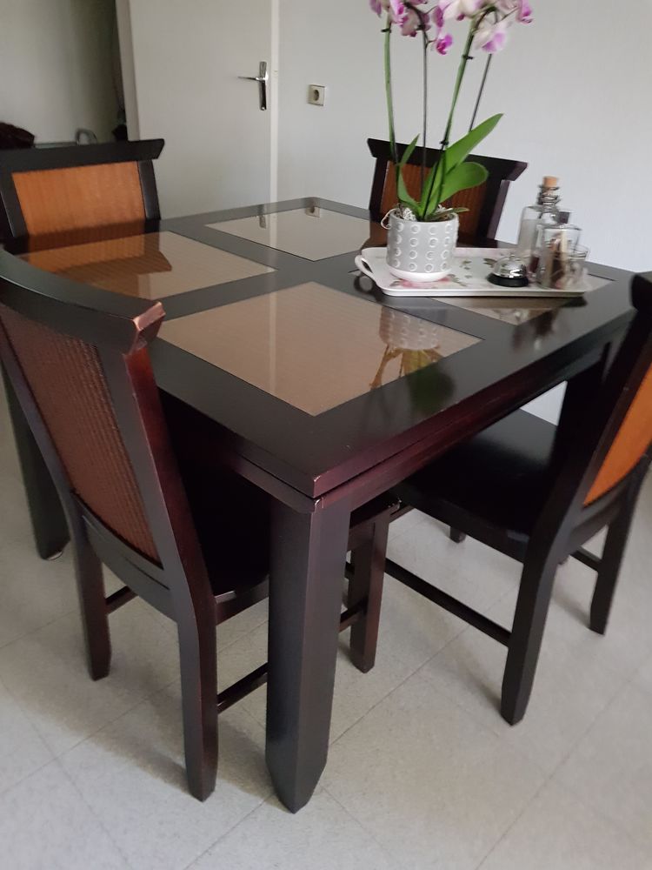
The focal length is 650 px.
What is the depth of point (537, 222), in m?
1.383
